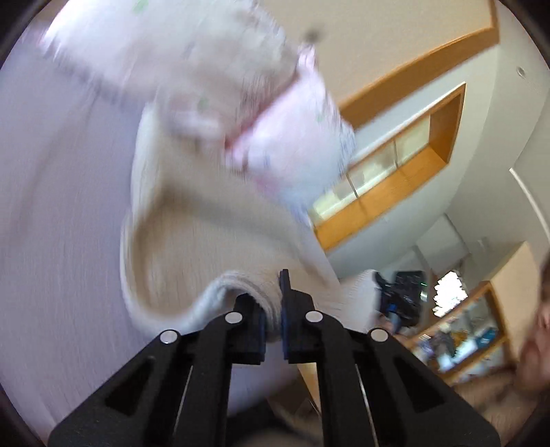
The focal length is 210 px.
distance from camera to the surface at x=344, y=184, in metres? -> The surface at x=344, y=184 sits about 1.91 m away.
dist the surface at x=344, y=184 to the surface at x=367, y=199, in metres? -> approx 0.33 m
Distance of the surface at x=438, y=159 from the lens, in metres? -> 1.70 m.
